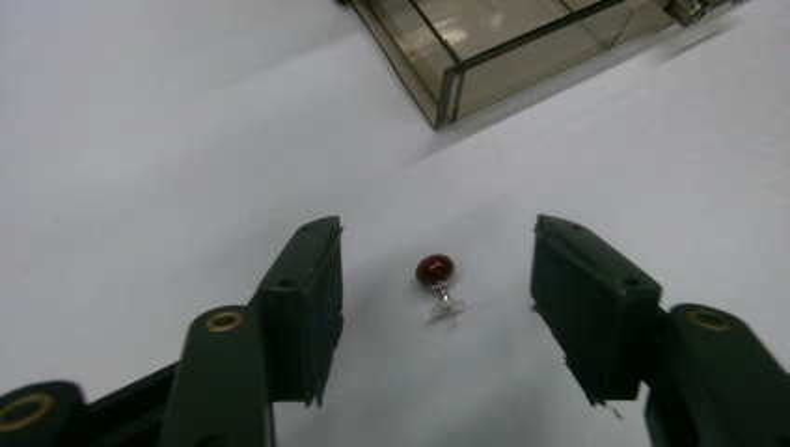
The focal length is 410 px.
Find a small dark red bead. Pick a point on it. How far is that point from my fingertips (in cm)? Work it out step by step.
Where the fingertips would meet: pixel (429, 250), depth ≈ 11.4 cm
Small dark red bead: pixel (435, 267), depth ≈ 11.7 cm
Forward = object depth - fingertip depth = 11.7 - 11.4 = 0.3 cm
Right of the fingertips ≈ 0.2 cm
Down from the fingertips ≈ 0.5 cm
Distance = √(forward² + right² + down²) = √(0.3² + 0.2² + 0.5²) = 0.6 cm
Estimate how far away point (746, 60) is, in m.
0.158
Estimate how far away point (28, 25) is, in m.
0.171
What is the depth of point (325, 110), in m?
0.151
